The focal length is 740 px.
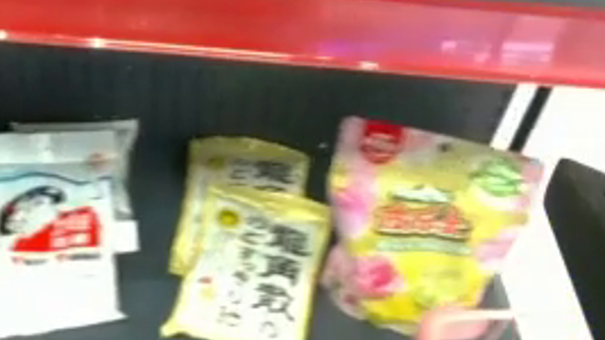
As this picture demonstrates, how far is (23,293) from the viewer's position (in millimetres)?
689

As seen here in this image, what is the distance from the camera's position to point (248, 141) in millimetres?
875

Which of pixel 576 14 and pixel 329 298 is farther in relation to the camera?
pixel 329 298

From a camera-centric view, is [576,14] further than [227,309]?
No

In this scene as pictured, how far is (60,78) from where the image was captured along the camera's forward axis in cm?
81.4

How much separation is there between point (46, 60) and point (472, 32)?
537 mm

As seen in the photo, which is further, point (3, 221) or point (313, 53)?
point (3, 221)

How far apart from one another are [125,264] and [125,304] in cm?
4.8

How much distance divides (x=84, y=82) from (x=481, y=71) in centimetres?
52.5

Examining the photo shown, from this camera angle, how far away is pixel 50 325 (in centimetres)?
68.5

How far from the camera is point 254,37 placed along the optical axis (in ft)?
1.307

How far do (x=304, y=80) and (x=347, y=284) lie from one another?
234 mm

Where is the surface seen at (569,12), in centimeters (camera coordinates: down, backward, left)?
(-8.0, -41.2, -13.6)

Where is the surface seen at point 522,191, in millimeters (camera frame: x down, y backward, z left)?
(21, -658, -183)

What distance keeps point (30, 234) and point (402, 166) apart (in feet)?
1.189

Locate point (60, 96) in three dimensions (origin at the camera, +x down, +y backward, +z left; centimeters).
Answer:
(-8.2, -82.9, 27.4)

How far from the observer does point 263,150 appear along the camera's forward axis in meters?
0.866

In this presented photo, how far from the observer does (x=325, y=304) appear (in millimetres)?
755

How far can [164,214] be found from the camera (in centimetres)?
80.1

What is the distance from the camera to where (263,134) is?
2.881 feet

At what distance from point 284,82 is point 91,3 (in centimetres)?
45.6
